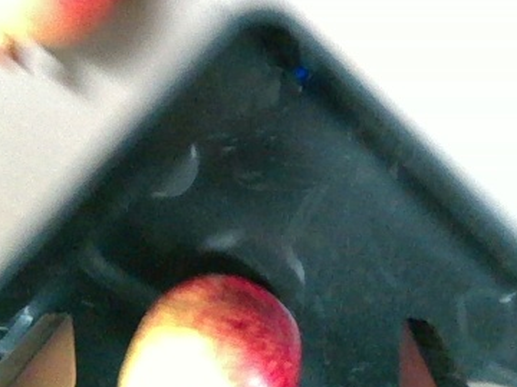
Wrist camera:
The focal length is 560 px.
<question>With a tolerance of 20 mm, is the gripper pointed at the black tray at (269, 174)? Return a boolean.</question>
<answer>false</answer>
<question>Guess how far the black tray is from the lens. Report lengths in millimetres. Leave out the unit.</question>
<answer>253</answer>
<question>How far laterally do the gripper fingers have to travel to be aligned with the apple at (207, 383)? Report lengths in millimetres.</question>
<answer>left by 12</answer>
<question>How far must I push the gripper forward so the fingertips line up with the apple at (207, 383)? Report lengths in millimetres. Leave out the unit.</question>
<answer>27</answer>
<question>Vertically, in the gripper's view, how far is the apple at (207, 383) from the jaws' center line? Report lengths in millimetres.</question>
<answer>down by 26</answer>
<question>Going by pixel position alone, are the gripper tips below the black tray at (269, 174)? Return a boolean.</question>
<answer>true</answer>
